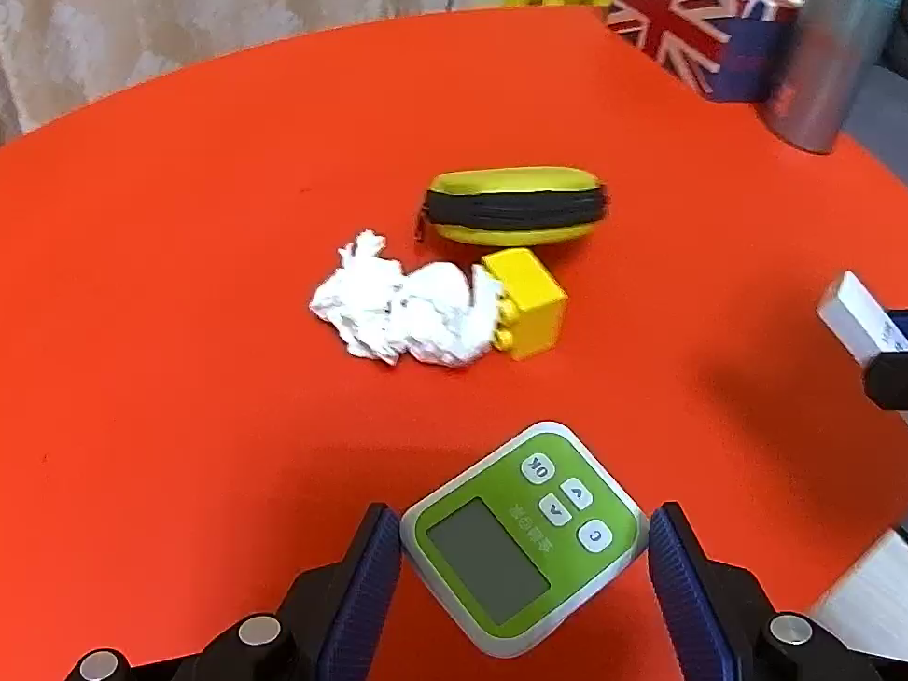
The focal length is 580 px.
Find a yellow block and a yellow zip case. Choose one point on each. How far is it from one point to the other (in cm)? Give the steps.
Yellow block: at (529, 310), depth ≈ 21.2 cm
Yellow zip case: at (515, 207), depth ≈ 21.3 cm
Difference in the image plane ≈ 4.0 cm
Depth difference = 21.3 - 21.2 = 0.1 cm
Straight-line distance = sqrt(difference in the image plane^2 + depth difference^2) = sqrt(4.0^2 + 0.1^2) = 4.0 cm
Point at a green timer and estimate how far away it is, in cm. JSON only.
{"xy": [510, 540], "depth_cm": 12.0}
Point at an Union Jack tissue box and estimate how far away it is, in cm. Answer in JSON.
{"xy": [688, 16], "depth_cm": 38.1}
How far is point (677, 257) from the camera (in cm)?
28.5
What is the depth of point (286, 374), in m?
0.216
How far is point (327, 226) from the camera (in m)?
0.268
